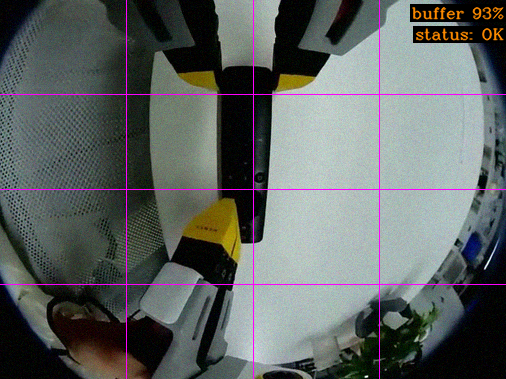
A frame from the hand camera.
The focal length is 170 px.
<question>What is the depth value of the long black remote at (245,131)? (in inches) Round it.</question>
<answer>5</answer>
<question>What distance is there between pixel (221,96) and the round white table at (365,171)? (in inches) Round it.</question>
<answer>6</answer>
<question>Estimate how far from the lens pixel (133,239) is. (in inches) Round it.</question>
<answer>6</answer>
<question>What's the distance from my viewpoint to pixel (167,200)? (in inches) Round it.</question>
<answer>6</answer>
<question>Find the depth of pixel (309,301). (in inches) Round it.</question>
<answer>9</answer>
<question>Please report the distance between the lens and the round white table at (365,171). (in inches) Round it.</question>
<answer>6</answer>
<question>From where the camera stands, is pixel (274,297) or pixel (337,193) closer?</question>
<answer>pixel (337,193)</answer>
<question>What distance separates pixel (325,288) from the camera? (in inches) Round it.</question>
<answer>9</answer>
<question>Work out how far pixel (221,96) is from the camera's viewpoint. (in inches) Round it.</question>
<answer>5</answer>
